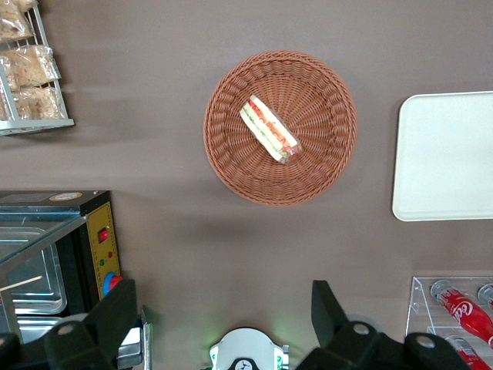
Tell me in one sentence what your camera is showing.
A wrapped sandwich sits in a round wicker basket on a grey-brown surface, with a white tray, red bottles in a clear container, a black and yellow oven-like appliance and a rack of bagged bread around it, and black gripper parts at the bottom.

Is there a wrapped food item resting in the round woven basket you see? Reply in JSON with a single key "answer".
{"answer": "yes"}

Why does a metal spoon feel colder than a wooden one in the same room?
Metal conducts heat away from your hand faster than wood does.

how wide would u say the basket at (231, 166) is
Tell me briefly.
The basket at (231, 166) has a width of 11.4 inches.

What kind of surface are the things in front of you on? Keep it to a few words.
A plain grey-brown surface

